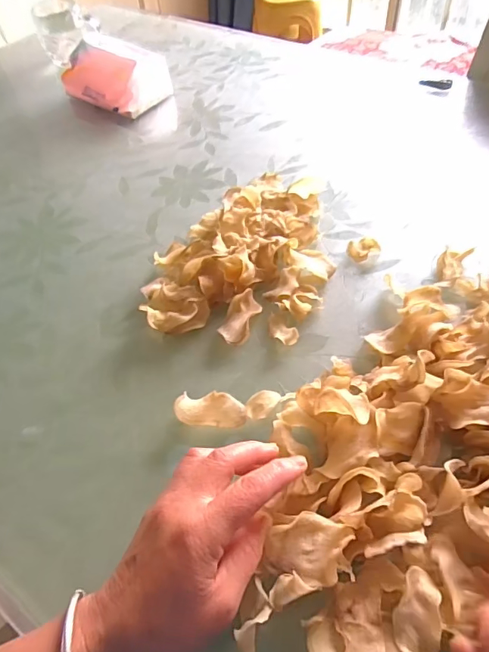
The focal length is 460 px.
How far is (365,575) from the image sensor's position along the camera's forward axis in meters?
0.279

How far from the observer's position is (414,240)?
0.476 metres

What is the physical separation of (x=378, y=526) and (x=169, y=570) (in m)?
0.145

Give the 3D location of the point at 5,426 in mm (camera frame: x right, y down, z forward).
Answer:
(-192, 81, 372)

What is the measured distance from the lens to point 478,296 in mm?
415

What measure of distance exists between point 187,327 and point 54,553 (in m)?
0.201

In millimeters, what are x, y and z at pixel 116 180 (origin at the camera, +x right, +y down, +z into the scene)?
(-158, -181, 574)

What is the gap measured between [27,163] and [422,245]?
0.498 m

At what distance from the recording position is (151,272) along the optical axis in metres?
0.474

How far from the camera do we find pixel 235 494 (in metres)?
0.251

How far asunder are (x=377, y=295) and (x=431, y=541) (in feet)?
0.712

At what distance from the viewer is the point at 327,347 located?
39.9 centimetres

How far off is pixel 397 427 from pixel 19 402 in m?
0.302

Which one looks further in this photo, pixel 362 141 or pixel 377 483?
pixel 362 141

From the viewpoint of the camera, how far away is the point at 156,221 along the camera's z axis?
522mm

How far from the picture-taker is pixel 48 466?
354 millimetres

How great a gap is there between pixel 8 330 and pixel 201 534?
300 millimetres

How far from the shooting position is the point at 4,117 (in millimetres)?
701

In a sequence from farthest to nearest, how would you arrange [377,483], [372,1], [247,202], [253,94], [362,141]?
[372,1]
[253,94]
[362,141]
[247,202]
[377,483]

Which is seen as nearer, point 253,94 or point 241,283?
point 241,283

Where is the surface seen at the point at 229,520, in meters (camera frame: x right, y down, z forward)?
(-0.008, 0.103, 0.244)

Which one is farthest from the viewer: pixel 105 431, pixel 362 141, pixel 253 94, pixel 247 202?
pixel 253 94
